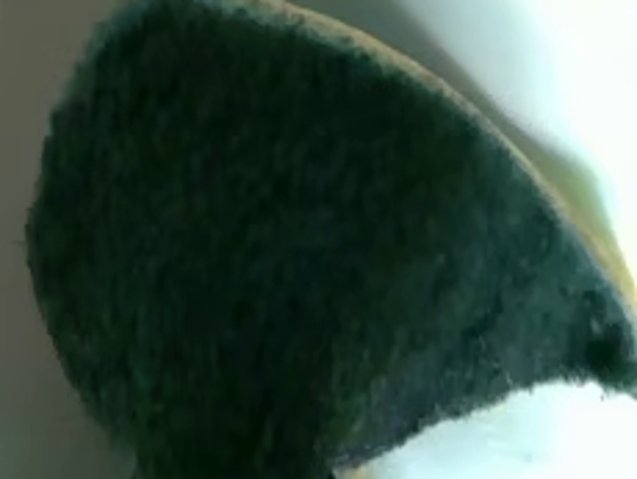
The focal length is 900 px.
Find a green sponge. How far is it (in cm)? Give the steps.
Position in the image: (317, 272)
Edges: (73, 382), (489, 122)
Size in the image = √((489 − 73)² + (382 − 122)²) = 491 px
Real size ≈ 4.9 cm
Depth = focal length × real size ÷ size in the image = 900 × 4.9 ÷ 491 = 9.0 cm
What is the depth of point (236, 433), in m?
0.079
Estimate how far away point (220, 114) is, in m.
0.086
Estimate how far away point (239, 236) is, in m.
0.084
